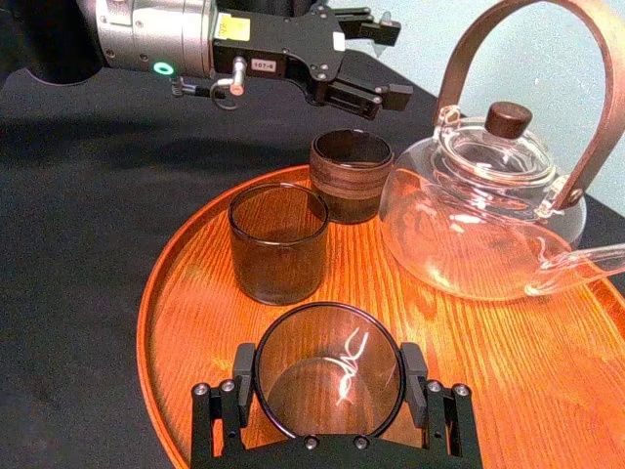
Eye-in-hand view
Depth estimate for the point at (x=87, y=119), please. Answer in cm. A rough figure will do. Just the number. 47
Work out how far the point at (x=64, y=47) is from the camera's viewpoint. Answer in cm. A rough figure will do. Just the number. 27
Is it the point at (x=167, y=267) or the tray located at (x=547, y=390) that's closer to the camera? tray located at (x=547, y=390)
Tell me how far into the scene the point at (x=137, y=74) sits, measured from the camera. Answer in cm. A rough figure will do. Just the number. 60
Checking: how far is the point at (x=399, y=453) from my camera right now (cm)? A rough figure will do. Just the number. 12
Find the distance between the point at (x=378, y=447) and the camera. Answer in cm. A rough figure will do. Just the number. 12
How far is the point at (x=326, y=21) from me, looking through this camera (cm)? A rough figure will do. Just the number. 30
